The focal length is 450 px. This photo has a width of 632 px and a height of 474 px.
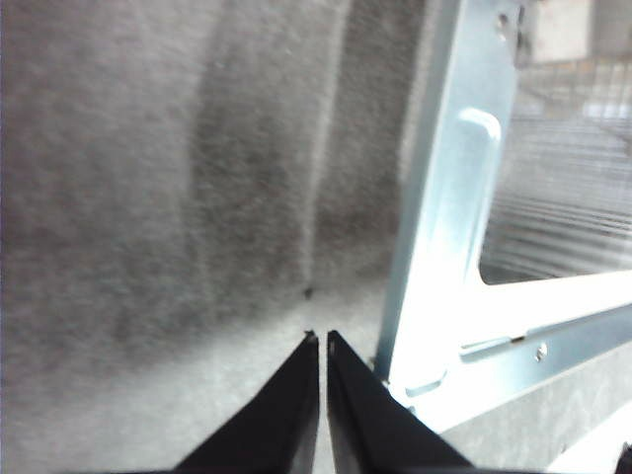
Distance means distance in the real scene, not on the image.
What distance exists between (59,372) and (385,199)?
0.350ft

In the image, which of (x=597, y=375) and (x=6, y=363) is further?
(x=597, y=375)

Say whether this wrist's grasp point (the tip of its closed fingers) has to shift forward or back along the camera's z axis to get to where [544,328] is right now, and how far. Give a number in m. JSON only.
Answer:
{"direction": "forward", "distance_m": 0.045}

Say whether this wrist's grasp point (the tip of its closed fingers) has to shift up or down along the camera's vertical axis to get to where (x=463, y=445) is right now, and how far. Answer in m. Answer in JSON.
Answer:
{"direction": "down", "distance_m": 0.081}

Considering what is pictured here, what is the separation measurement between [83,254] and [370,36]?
3.92 inches

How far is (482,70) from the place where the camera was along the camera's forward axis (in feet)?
0.341

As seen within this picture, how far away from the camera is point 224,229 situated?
11.8cm

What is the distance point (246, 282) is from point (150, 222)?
3.2 centimetres

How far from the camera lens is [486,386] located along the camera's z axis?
14.0 cm

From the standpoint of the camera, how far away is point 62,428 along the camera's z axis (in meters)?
0.103

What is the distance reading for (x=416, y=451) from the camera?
0.225ft

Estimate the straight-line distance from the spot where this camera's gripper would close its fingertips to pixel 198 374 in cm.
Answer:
3.6

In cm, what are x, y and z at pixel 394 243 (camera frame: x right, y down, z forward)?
(2.6, 0.2, 16.3)

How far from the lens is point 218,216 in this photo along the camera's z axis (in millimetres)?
116

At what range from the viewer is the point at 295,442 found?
7.6cm

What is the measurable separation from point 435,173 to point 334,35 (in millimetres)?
54

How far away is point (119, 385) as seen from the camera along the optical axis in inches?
4.31

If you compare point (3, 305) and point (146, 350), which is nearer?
point (3, 305)

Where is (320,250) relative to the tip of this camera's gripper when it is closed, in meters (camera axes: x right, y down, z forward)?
(-0.002, -0.026, 0.018)

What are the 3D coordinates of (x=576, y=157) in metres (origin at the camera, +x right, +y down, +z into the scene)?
(0.137, -0.043, 0.244)

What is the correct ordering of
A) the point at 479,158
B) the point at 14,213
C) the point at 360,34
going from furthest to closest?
the point at 360,34 > the point at 479,158 > the point at 14,213

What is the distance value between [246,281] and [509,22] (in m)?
0.093

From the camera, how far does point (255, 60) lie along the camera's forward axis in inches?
4.46

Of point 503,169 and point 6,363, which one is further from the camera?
point 503,169

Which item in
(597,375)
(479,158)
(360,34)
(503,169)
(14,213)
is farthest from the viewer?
(597,375)

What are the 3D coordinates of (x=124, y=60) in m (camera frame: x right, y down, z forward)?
(-0.042, -0.037, 0.095)

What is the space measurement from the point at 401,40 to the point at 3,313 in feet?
0.427
